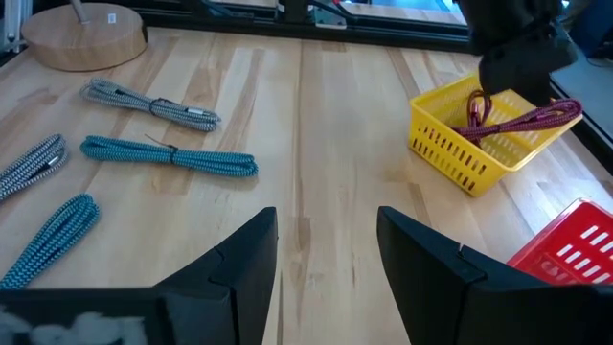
(1) If a marble started at the yellow basket at (x=475, y=167) and rolled straight toward the left edge of the photo, would it cross the photo's centre line?
Solution: yes
(2) In photo terms, if a rope tied to the red basket at (x=565, y=257) is pulled rightwards, does the red basket at (x=565, y=257) move away from the centre or toward the centre?
Solution: away from the centre
